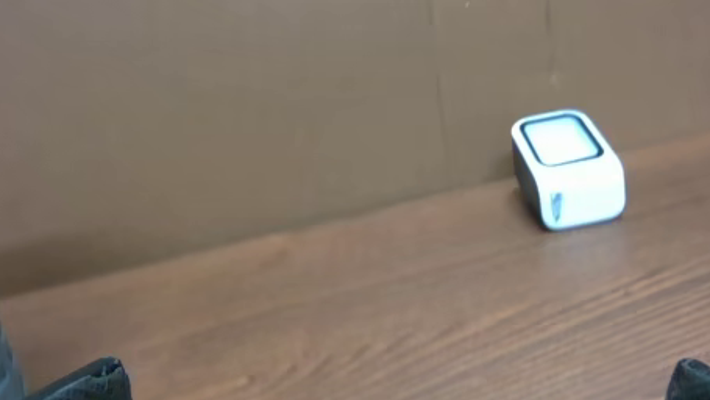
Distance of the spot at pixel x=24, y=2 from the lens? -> ~55.6 centimetres.
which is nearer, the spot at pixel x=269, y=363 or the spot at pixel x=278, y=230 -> The spot at pixel x=269, y=363.
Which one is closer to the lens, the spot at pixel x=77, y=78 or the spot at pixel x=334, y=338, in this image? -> The spot at pixel x=334, y=338.
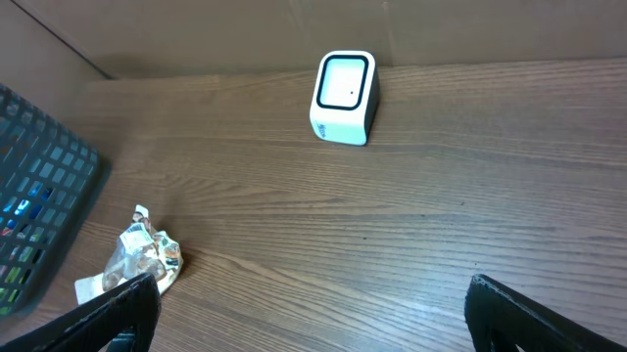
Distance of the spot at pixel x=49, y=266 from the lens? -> ~60.2 centimetres.
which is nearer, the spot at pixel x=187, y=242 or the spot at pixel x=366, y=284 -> The spot at pixel x=366, y=284.
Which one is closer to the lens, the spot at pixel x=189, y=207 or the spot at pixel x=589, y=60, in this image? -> The spot at pixel x=589, y=60.
